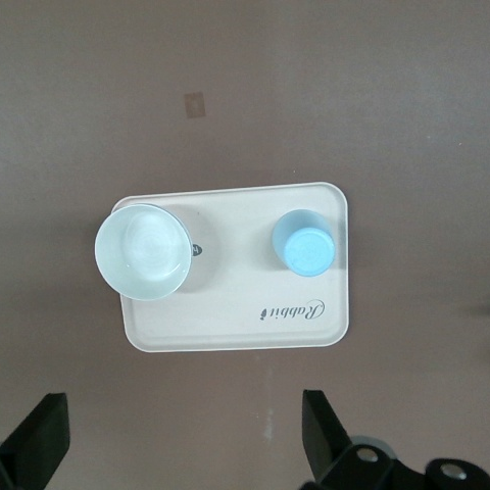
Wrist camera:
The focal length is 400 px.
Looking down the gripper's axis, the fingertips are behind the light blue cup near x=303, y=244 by 269 mm.
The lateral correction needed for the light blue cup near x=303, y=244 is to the right.
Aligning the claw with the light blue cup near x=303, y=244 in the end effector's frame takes 108 mm right and 44 mm up.
